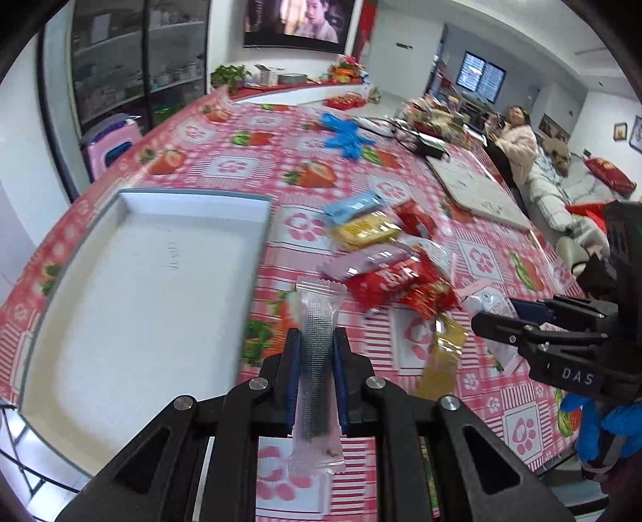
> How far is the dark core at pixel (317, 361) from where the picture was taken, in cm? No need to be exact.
Around 11 centimeters.
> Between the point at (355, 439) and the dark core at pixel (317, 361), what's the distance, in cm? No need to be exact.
Around 10 centimeters.
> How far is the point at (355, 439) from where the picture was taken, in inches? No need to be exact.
Around 6 inches.
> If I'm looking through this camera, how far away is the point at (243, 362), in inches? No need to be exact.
Around 7 inches.
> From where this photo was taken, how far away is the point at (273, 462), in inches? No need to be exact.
Around 5 inches.
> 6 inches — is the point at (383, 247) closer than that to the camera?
No.
